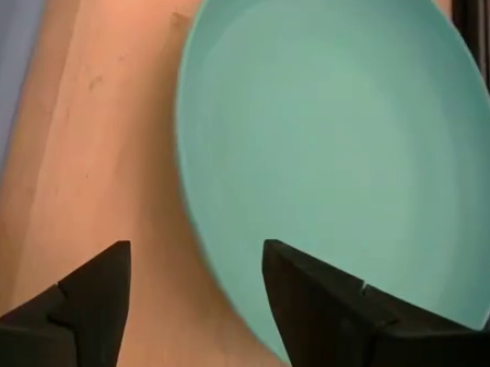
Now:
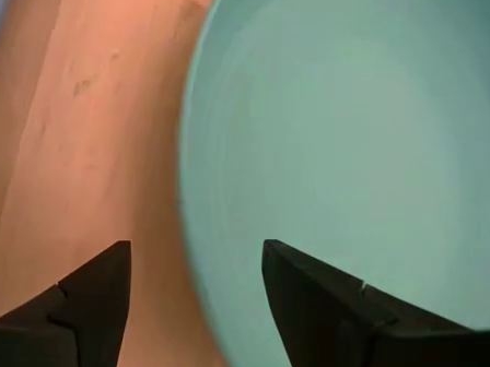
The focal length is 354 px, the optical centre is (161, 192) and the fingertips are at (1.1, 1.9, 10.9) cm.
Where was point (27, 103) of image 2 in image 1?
[53, 103]
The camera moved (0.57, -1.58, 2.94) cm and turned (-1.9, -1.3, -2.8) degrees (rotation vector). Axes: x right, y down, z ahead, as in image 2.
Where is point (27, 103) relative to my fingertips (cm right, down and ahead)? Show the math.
In image 1: (53, 103)
Lens distortion: small
Without the rotation = (53, 103) rotated by (1.9, 1.3, 2.8) degrees = (66, 86)
Parallax in x = 66 - 27 = 39 px
Pixels from centre = 66 - 161 = -95 px
Depth = (focal length · move right - pixels from centre · move ahead) / parallax = (354 · 0.57 - (-95) · 2.94) / 39 = (201.78 - (-279.3)) / 39 = 481.08 / 39 = 12.3 cm
Right of the camera = (x - centre x) · depth / focal length = (27 - 161) · 12.3 / 354 = -4.7 cm
Down from the camera = (y - centre y) · depth / focal length = (103 - 192) · 12.3 / 354 = -3.1 cm
From the fingertips = (right, down, depth) - fingertips = (-4.7, -3.1, 12.3) - (1.1, 1.9, 10.9) = (-5.8, -5.0, 1.4) cm
If I closed now, would that point be between the fingertips? no
